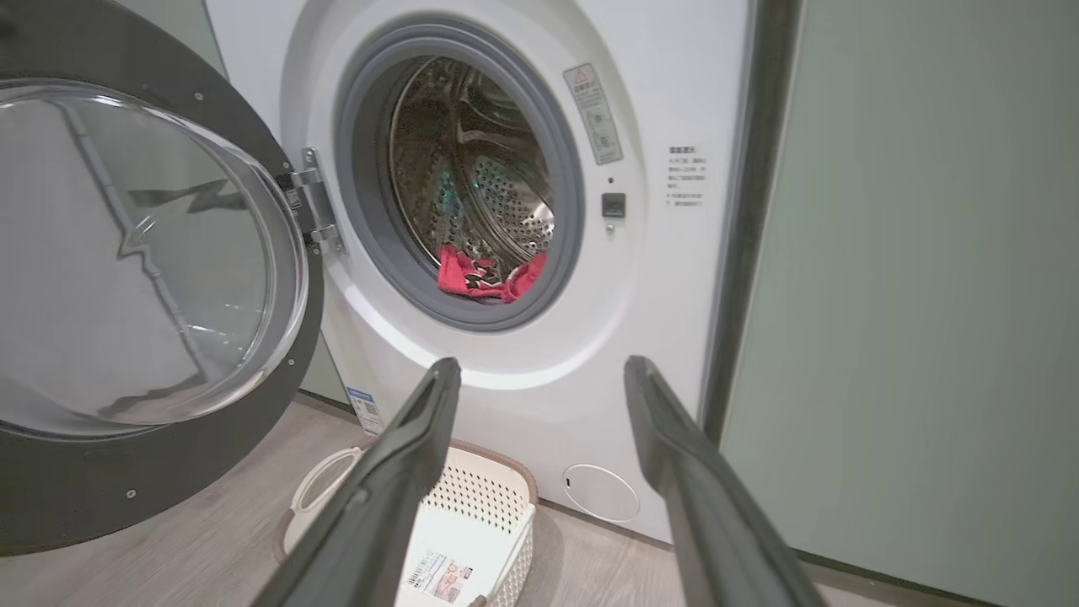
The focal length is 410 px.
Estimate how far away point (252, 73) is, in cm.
50.7
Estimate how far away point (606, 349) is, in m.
0.465
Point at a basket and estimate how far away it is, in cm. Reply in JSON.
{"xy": [469, 545], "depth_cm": 63.9}
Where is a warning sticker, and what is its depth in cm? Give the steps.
Location: (582, 78)
Edges: (577, 67), (612, 161)
Apparent span = sqrt((612 - 577)**2 + (161 - 67)**2) = 100 px
Real span ~ 8.4 cm
Depth = focal length * real span / apparent span = 410 * 8.4 / 100 = 34.4 cm
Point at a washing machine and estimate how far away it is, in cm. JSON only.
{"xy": [556, 125], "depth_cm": 38.4}
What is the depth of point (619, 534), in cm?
64.6
